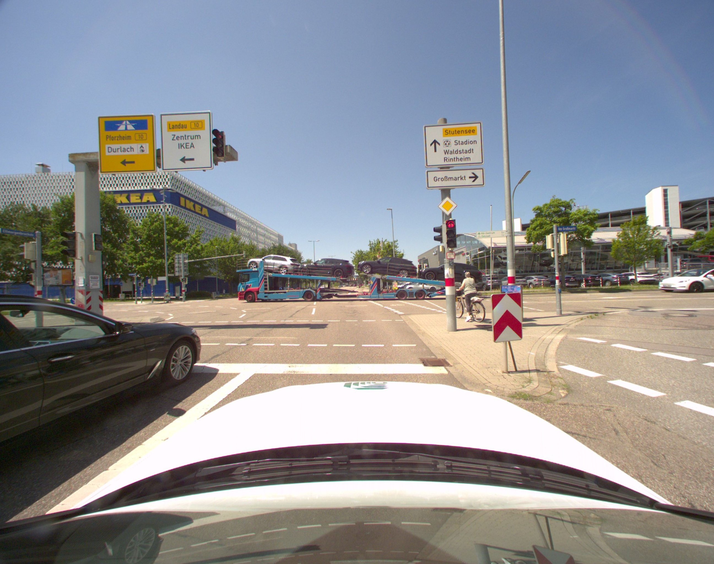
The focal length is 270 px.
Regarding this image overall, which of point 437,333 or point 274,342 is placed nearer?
point 274,342

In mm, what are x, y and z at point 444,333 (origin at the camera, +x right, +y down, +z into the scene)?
(2350, 1495, 7578)

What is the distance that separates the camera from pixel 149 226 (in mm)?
46366

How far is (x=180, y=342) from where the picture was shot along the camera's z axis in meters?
4.11

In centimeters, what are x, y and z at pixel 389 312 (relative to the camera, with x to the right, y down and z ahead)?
(130, 151, 1264)

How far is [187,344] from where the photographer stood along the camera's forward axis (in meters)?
4.20

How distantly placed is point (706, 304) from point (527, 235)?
11816mm

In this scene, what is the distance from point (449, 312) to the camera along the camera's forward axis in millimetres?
12103

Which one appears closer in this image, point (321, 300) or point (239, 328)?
point (239, 328)

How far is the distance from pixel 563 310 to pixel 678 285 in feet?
49.2

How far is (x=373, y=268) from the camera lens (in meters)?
21.4

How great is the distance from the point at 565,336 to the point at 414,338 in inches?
147

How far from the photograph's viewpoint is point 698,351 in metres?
5.16

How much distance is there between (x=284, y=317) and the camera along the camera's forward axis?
11769 millimetres

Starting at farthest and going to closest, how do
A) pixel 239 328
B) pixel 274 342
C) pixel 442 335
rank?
pixel 239 328, pixel 442 335, pixel 274 342

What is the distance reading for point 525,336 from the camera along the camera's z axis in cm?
682

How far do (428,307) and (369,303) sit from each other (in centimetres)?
482

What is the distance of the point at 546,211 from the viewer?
22589 mm

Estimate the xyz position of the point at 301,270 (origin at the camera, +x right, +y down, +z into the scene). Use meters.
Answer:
(-5.08, -0.85, 22.52)

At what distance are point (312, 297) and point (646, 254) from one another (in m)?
31.4

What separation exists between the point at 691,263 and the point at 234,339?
53408 mm

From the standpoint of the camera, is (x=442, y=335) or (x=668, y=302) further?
(x=668, y=302)

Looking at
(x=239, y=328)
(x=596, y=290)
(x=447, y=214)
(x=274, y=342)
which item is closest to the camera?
(x=274, y=342)
